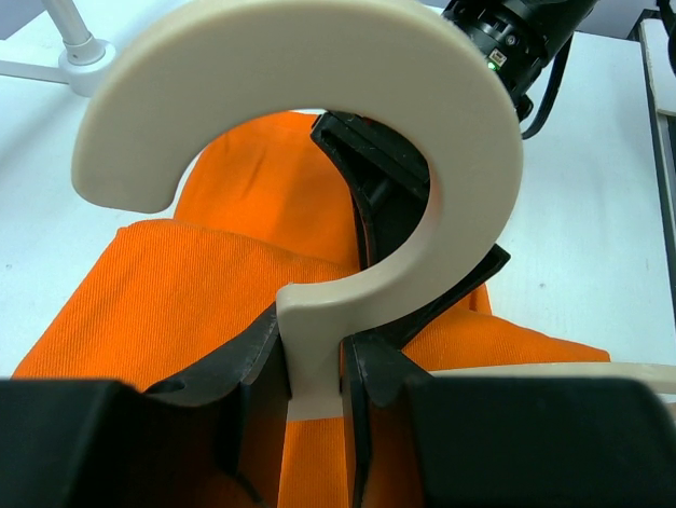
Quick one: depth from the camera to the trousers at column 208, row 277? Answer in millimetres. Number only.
236
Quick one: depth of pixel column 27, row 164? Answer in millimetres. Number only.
371
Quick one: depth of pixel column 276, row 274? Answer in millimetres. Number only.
242
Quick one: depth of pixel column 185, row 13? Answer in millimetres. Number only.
62
